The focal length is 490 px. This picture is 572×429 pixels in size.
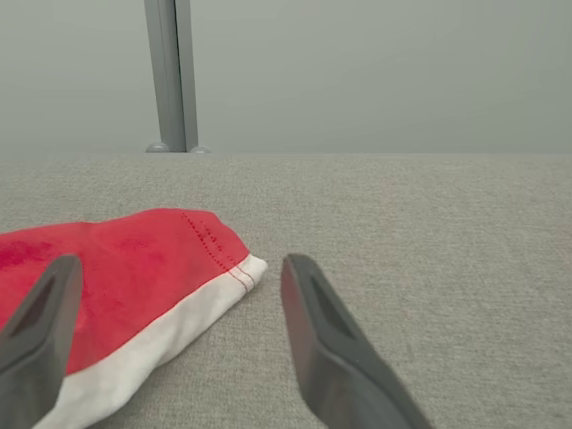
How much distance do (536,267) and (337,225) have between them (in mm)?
96

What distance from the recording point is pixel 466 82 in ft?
2.224

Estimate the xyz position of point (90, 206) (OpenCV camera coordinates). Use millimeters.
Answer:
(-125, -5, 301)

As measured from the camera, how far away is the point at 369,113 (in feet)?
2.290

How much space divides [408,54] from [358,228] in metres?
0.436

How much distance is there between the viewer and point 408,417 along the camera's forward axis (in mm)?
71

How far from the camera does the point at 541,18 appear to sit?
0.640m

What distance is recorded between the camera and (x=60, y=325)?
3.21 inches

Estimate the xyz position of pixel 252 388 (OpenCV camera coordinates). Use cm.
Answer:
(-1.3, 6.5, 18.5)

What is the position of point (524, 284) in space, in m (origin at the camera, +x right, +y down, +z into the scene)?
(0.107, 0.032, 0.254)

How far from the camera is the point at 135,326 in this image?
176 millimetres

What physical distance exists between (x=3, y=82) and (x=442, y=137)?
2.072ft

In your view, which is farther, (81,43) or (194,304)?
(81,43)

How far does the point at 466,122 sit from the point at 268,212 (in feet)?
1.577

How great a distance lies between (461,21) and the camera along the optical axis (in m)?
0.640

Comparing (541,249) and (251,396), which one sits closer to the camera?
(251,396)

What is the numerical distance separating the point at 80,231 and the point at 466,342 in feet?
0.545

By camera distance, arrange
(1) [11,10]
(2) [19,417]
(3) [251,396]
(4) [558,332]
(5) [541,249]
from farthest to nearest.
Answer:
(1) [11,10] > (5) [541,249] > (4) [558,332] > (3) [251,396] > (2) [19,417]

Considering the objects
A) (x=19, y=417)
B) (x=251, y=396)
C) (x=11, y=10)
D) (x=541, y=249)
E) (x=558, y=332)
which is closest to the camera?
(x=19, y=417)

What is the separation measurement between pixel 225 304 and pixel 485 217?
170 mm

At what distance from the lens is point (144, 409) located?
0.172 m

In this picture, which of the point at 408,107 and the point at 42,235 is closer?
the point at 42,235

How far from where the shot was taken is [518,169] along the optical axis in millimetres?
377
